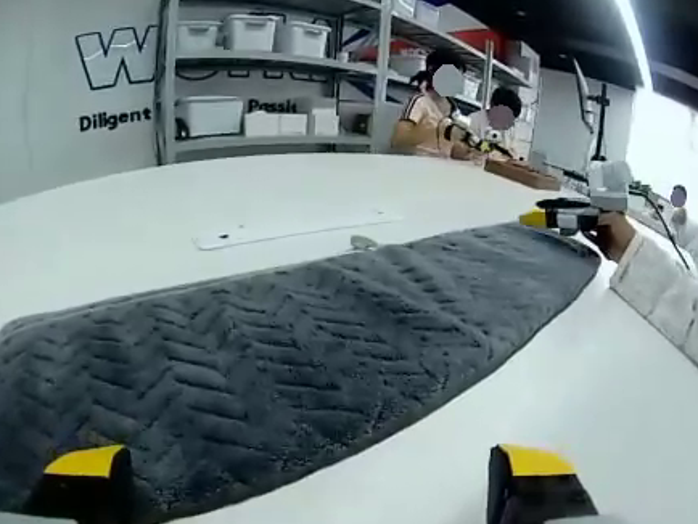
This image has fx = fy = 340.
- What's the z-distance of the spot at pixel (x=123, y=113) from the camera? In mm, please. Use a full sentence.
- The distance between the lens and the spot at pixel (x=123, y=113) is 1843 millimetres.
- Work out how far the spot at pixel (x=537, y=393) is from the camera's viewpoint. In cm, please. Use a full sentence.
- From the lens, the spot at pixel (x=537, y=393) is about 18.9 centimetres away.
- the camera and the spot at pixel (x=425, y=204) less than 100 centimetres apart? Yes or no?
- Yes
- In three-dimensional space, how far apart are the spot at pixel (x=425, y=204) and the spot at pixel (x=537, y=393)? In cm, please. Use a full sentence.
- The 3D distance between the spot at pixel (x=425, y=204) and the spot at pixel (x=537, y=393) comes to 42.6 centimetres.
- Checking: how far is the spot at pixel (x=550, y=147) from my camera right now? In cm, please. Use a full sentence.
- From where the picture was taken, the spot at pixel (x=550, y=147) is about 425.0 centimetres away.
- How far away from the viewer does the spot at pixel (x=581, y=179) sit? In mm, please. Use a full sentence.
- Seen from the camera, the spot at pixel (x=581, y=179) lies at a depth of 1742 millimetres.
